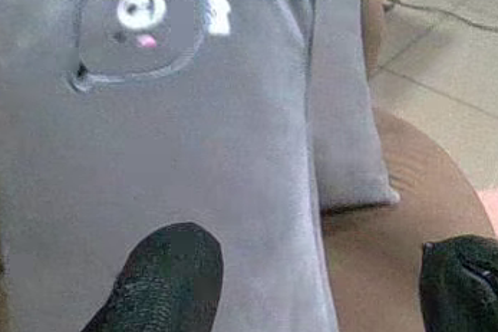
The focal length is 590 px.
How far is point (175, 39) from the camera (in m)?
0.299
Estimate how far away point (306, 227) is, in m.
0.341
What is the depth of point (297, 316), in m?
0.349
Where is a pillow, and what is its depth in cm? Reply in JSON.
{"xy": [145, 42], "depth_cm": 30.1}
